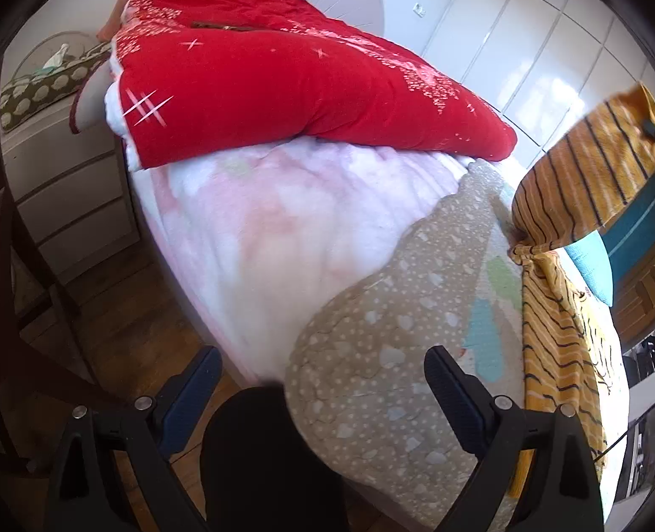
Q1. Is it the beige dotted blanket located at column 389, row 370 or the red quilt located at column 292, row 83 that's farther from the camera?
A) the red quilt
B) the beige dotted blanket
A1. A) the red quilt

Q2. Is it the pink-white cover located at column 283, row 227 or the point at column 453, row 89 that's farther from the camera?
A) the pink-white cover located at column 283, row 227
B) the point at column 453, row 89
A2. B) the point at column 453, row 89

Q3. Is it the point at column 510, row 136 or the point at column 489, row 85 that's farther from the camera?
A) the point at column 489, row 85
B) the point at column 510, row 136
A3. A) the point at column 489, row 85

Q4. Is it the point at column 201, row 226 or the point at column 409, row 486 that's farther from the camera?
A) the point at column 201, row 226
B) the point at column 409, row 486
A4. A) the point at column 201, row 226

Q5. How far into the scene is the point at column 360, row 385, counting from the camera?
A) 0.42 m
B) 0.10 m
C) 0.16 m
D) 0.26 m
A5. C) 0.16 m

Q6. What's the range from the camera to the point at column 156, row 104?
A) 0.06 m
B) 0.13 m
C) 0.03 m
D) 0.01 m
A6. B) 0.13 m

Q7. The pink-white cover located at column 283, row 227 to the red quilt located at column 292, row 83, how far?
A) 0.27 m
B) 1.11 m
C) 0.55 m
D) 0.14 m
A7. D) 0.14 m

